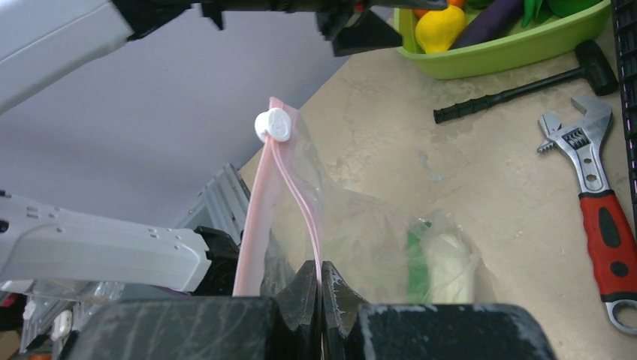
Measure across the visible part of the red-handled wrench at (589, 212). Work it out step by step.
Physical size ≈ 20.4 cm
Endpoints: (573, 124), (608, 316)
Size in pixels = √((608 − 573)² + (316 − 124)²) = 195 px
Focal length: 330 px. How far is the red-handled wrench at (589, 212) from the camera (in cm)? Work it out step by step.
Distance from the camera = focal length × physical size ÷ size in pixels = 330 × 20.4 ÷ 195 = 34.5 cm
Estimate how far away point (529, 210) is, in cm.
37.1
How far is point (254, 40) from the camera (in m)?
0.576
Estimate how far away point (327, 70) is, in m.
0.676
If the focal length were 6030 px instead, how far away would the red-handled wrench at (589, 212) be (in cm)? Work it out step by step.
Distance from the camera = focal length × physical size ÷ size in pixels = 6030 × 20.4 ÷ 195 = 630.8 cm
